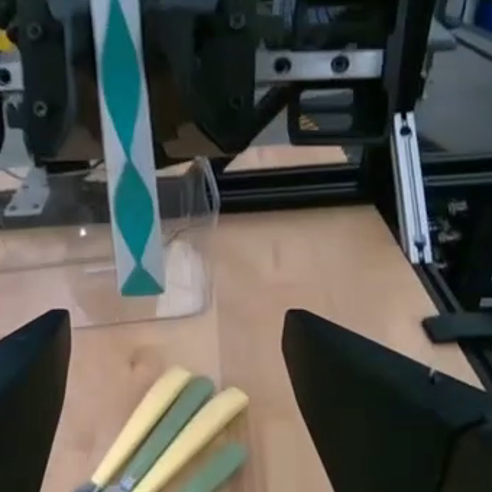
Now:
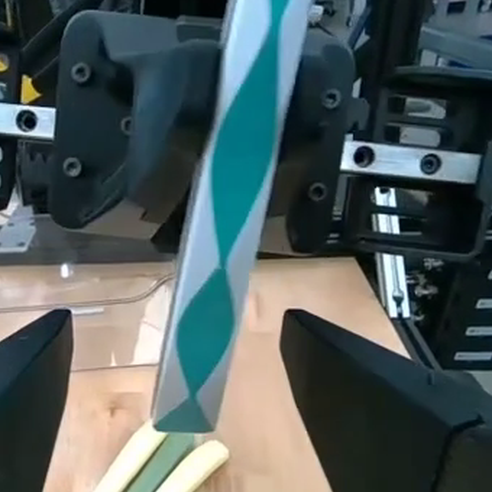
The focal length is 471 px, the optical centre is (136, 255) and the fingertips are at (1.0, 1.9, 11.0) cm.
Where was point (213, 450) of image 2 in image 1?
[231, 398]
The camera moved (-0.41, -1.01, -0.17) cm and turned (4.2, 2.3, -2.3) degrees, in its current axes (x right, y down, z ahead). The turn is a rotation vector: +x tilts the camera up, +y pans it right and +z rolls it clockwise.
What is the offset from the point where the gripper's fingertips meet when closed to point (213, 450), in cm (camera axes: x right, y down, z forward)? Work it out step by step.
In image 1: (231, 398)
Lens distortion: small, but there's too little parallax to triangulate reliably
Depth by eye ≈ 34.3 cm
Right of the camera = (x − centre x) × depth ÷ focal length = (213 − 136) × 34.3 ÷ 471 = 5.6 cm
Down from the camera = (y − centre y) × depth ÷ focal length = (450 − 255) × 34.3 ÷ 471 = 14.2 cm
Offset = (right, down, depth) − fingertips = (5.6, 14.2, 34.3) − (1.0, 1.9, 11.0) = (4.6, 12.3, 23.3) cm
Would the fingertips close on that exact spot? no
